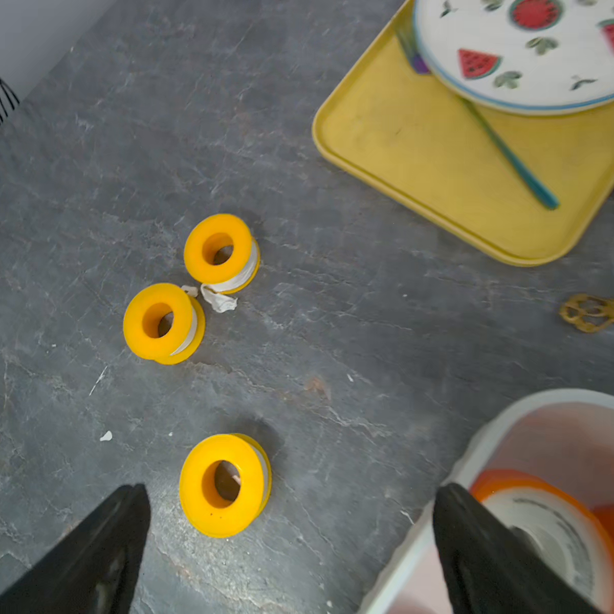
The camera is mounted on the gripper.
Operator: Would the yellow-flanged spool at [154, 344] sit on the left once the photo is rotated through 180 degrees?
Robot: no
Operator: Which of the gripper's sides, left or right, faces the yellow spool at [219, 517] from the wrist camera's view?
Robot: left
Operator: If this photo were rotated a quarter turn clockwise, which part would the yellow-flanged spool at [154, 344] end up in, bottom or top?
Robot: top
